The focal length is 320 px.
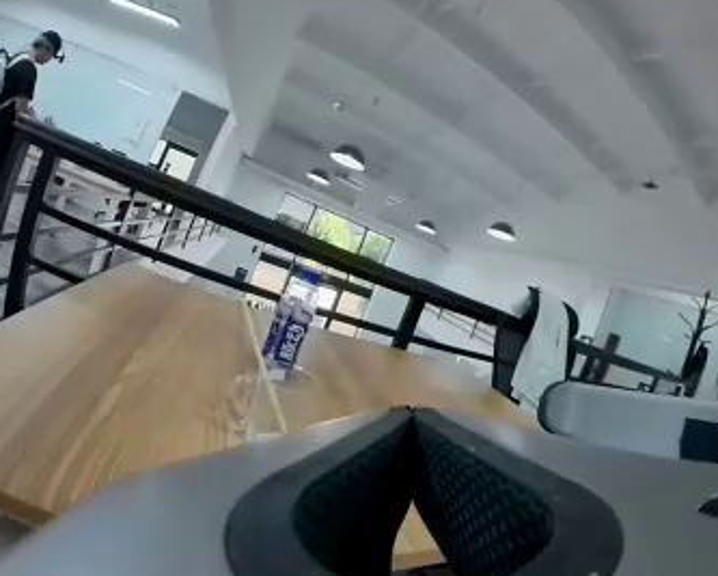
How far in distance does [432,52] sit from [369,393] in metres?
4.359

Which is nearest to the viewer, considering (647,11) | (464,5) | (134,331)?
(134,331)

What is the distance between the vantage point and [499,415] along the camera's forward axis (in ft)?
2.780

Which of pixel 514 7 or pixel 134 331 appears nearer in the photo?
pixel 134 331

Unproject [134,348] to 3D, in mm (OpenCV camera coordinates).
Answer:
(-372, 104, 500)

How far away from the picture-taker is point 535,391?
1116 mm

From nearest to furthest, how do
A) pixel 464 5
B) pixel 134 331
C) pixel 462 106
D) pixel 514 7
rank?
pixel 134 331 → pixel 514 7 → pixel 464 5 → pixel 462 106

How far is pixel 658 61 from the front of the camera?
1940 millimetres

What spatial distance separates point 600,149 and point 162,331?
17.944ft

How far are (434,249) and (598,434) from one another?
752.1 centimetres

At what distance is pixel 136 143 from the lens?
4.508m

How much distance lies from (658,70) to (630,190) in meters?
2.855

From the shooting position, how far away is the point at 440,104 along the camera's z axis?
4.512 metres

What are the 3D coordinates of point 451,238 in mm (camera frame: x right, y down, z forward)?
(2106, -1128, 7147)

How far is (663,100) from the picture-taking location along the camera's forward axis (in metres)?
2.326

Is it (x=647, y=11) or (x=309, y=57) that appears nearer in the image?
(x=647, y=11)

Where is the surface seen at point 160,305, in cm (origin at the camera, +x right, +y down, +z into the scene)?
(-45.5, 4.5, 71.0)

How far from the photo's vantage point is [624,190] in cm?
438.7

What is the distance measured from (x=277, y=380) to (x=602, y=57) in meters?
4.032

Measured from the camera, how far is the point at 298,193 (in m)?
7.183

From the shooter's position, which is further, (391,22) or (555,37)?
(391,22)

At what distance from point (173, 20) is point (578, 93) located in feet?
18.229

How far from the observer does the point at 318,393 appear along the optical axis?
2.077ft
